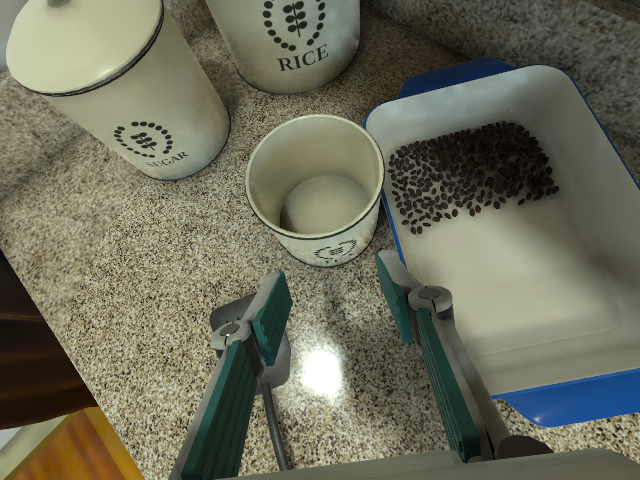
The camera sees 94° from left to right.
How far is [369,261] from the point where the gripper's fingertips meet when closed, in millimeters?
172

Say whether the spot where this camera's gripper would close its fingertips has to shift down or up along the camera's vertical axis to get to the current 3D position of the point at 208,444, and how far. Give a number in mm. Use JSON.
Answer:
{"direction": "down", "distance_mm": 25}

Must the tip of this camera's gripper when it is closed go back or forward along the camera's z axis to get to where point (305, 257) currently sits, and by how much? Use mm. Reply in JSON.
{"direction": "forward", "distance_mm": 139}

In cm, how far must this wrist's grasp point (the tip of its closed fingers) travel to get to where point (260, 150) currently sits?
16.6

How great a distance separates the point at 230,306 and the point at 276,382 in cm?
9.4

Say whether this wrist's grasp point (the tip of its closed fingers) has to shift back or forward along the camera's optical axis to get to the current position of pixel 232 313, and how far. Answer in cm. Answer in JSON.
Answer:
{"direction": "forward", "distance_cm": 15.7}

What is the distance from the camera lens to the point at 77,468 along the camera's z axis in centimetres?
116.2

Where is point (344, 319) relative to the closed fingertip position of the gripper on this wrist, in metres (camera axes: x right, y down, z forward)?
(0.019, 0.055, 0.150)

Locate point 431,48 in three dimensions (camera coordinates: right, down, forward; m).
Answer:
(0.155, -0.267, 0.415)

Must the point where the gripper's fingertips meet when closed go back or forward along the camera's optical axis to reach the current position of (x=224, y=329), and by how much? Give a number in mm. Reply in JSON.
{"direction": "back", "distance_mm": 40}

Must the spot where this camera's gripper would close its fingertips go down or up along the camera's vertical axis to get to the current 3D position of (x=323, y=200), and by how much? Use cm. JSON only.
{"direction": "up", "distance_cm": 7.8}

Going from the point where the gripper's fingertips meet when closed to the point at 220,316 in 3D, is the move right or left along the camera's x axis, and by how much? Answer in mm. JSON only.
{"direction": "left", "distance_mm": 117}

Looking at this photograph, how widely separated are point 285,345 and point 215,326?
81 mm

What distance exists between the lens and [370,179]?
31.4cm

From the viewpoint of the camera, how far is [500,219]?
1.064 ft

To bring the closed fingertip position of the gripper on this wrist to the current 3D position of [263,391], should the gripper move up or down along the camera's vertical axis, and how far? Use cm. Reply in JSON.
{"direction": "down", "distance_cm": 12.3}

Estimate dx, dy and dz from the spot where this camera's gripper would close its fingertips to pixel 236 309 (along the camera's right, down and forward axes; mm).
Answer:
(-99, 47, 158)

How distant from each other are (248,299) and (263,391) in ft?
0.309

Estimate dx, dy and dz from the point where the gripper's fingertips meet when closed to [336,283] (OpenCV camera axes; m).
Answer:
(0.011, 0.019, 0.163)

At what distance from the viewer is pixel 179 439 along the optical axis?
305 mm
